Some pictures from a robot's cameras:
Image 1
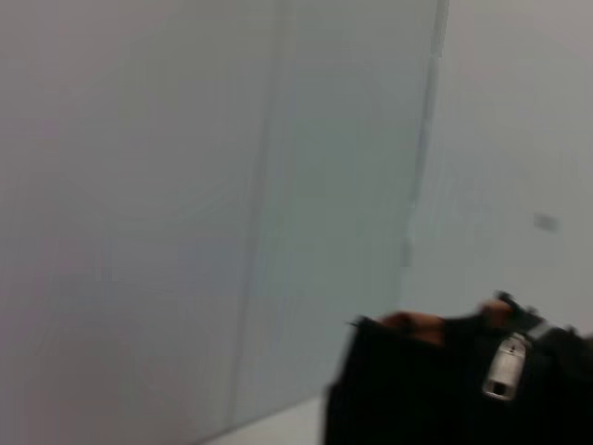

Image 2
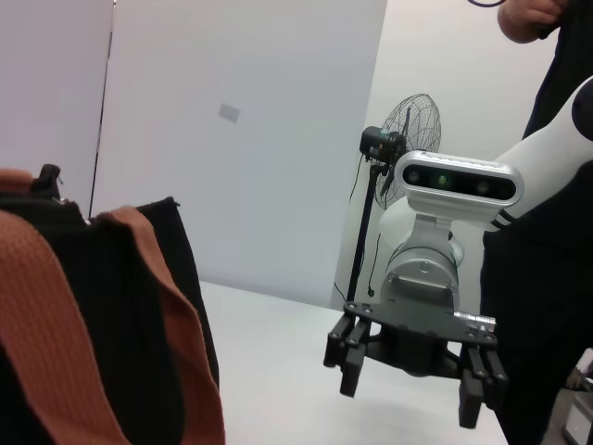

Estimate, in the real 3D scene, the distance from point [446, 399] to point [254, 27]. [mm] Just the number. 565
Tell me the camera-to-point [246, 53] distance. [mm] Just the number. 831
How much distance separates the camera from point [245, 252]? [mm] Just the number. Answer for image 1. 598
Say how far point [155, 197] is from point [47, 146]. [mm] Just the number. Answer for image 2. 180
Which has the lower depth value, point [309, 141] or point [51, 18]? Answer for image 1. point [51, 18]
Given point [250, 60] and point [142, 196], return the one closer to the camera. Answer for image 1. point [142, 196]
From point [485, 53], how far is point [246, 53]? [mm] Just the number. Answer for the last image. 1770
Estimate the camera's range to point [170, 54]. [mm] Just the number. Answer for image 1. 492
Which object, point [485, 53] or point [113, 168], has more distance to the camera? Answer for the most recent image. point [485, 53]
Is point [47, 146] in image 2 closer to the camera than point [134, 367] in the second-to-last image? nope
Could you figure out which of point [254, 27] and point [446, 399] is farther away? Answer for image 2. point [254, 27]
